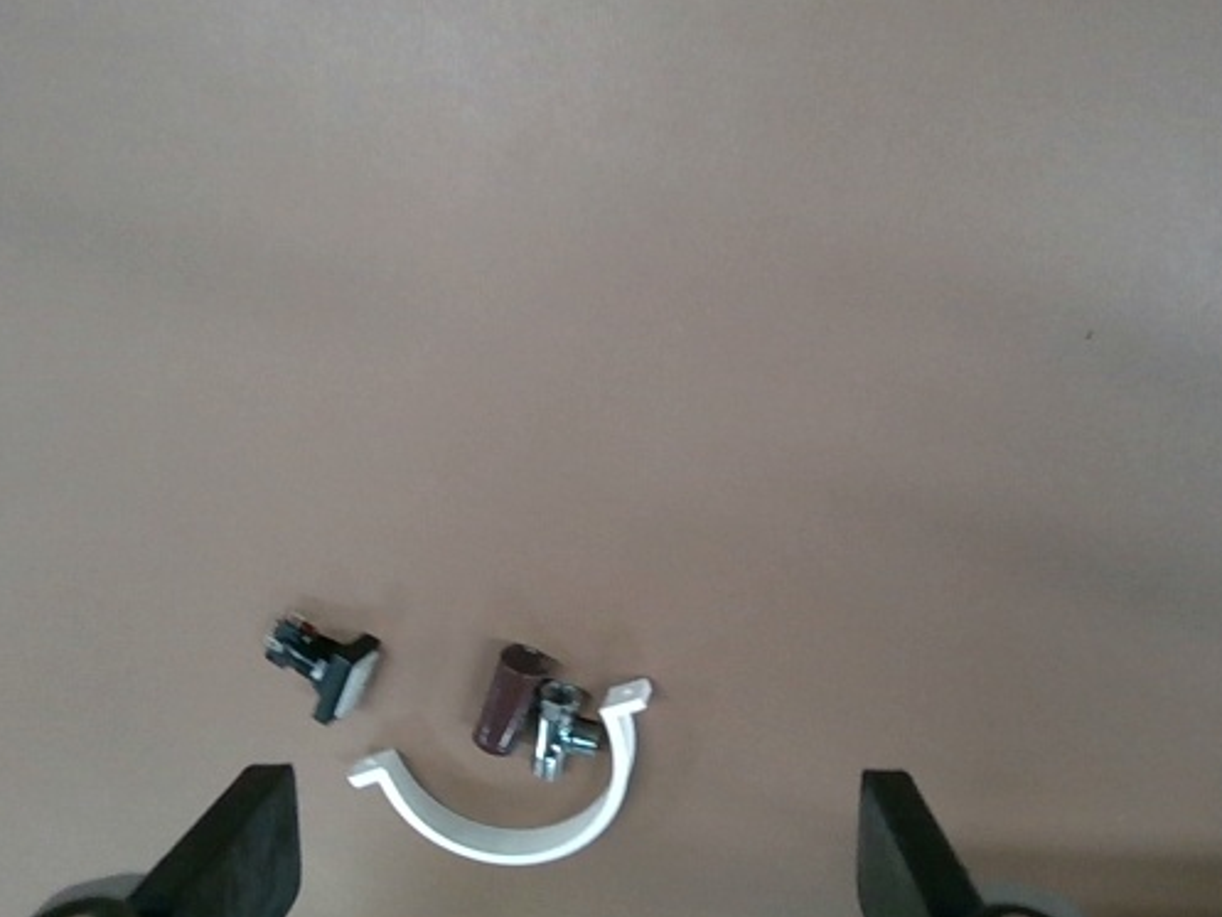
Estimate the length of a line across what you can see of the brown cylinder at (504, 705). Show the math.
Actual size ≈ 6.4 cm
Opposite edges: (484, 747), (532, 650)
Size in pixels = √((532 - 484)² + (747 - 650)²) = 108 px
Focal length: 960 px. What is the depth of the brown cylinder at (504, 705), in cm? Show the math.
Distance from the camera = focal length × actual size / size in pixels = 960 × 6.4 / 108 = 56.9 cm
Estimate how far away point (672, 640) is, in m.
0.555
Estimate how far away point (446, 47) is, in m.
0.472
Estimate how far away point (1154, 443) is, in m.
0.485
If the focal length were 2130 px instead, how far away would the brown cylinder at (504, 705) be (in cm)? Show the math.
Distance from the camera = focal length × actual size / size in pixels = 2130 × 6.4 / 108 = 126.2 cm
